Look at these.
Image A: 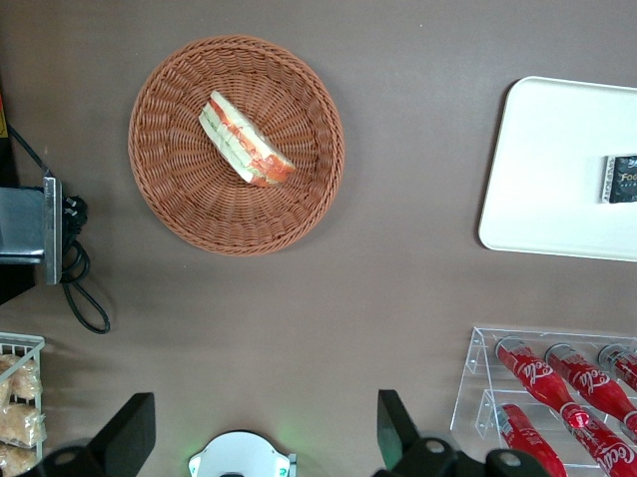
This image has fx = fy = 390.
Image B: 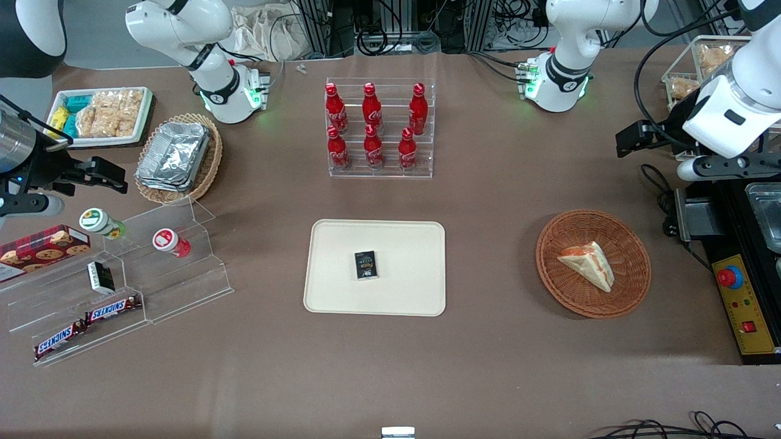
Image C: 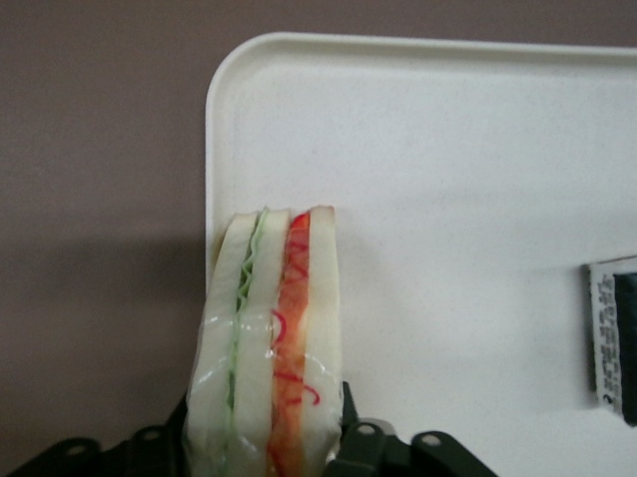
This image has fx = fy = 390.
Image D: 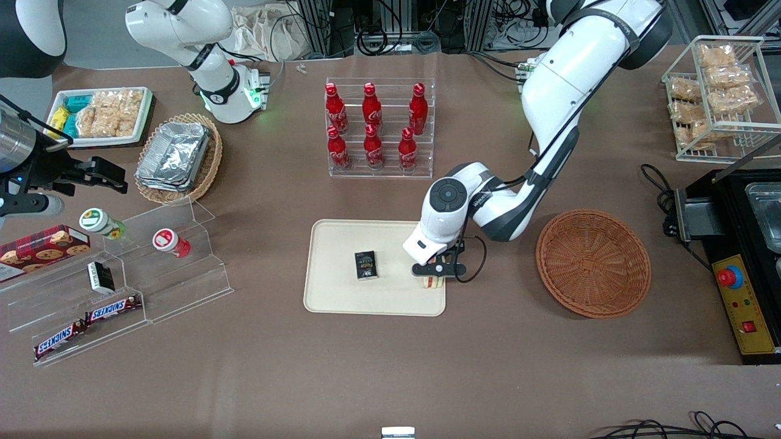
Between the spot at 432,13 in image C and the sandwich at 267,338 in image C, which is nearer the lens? sandwich at 267,338 in image C
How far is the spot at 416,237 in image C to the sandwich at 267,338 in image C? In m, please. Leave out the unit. 0.10
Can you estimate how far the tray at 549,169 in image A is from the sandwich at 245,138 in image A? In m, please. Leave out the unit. 0.47
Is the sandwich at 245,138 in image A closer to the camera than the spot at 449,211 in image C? no
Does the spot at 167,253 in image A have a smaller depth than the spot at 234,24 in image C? no
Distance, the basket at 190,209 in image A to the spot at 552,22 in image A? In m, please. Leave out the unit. 0.59
